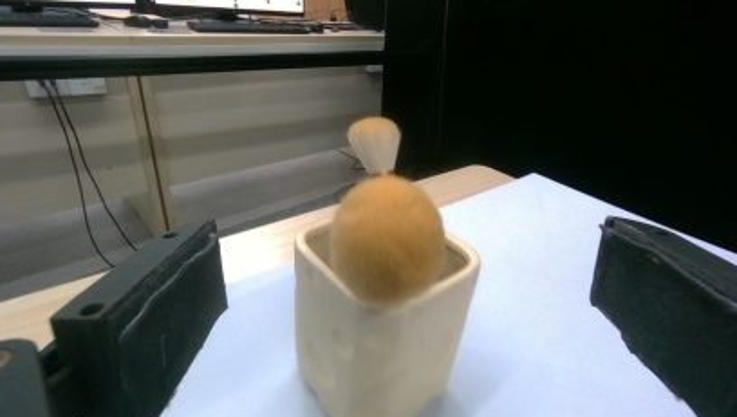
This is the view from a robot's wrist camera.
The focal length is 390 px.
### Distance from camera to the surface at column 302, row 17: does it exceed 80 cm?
Yes

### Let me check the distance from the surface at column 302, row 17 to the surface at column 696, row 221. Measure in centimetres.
Around 157.5 cm

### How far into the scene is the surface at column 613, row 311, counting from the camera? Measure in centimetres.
Around 8.6 cm

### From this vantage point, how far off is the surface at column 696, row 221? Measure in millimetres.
Around 959 mm

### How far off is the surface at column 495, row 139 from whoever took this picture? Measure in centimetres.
Around 135.8 cm

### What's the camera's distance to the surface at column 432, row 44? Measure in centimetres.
Around 134.0 cm

